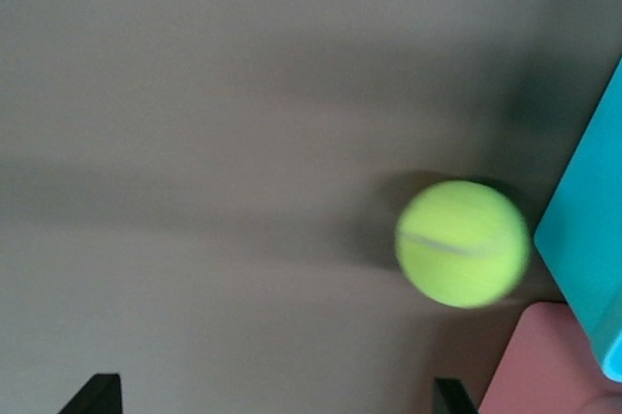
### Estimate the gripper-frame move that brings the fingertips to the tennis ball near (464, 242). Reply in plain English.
Expressed in the hand's own frame, the displacement to the tennis ball near (464, 242) is 80 mm right, 28 mm up and 86 mm forward.

